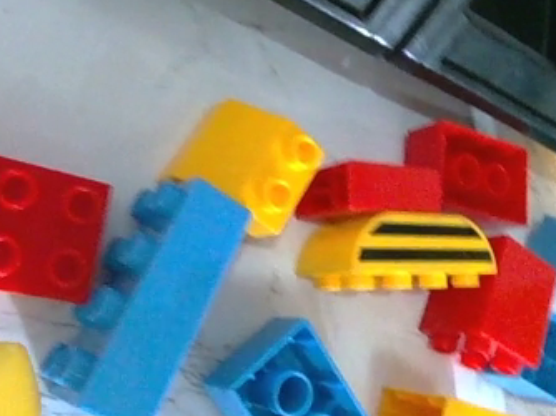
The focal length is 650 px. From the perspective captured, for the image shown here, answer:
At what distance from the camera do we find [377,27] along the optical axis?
20.9cm

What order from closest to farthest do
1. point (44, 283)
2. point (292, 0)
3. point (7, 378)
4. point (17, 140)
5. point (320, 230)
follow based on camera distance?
point (7, 378)
point (44, 283)
point (17, 140)
point (292, 0)
point (320, 230)

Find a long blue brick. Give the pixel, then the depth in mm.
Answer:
(148, 302), 162 mm

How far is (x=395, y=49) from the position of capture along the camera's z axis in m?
0.216

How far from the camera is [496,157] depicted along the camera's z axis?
0.253 meters

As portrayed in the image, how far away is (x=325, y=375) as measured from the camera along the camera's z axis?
0.200 meters

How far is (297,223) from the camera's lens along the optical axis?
224 mm

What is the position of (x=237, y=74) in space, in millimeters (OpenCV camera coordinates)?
(-14, -45, 219)

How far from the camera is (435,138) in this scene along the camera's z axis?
0.236m

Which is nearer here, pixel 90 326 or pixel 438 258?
pixel 90 326

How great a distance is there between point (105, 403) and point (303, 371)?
6.9cm

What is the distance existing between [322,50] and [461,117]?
7.3 centimetres

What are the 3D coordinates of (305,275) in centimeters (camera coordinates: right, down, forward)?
(0.9, 2.2, 21.9)

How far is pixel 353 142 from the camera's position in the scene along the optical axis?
24.1 centimetres

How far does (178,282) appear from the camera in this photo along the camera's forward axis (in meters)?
0.166

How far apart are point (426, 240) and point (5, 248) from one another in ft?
0.414

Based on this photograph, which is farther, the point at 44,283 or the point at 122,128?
the point at 122,128

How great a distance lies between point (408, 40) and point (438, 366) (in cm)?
12.3
